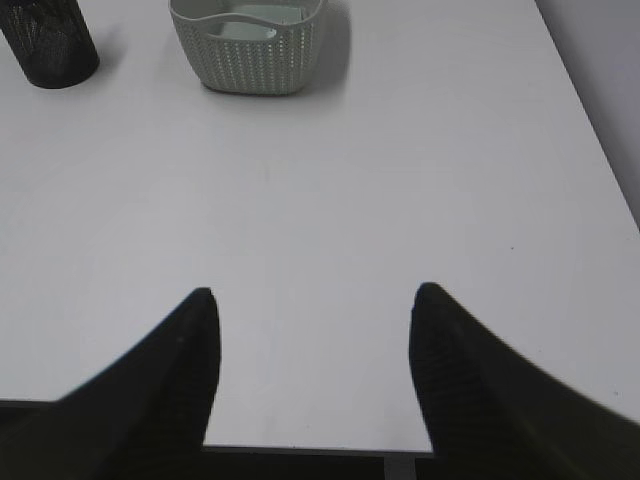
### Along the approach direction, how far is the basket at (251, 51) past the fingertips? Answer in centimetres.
39.1 centimetres.

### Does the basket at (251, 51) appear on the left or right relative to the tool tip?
Left.

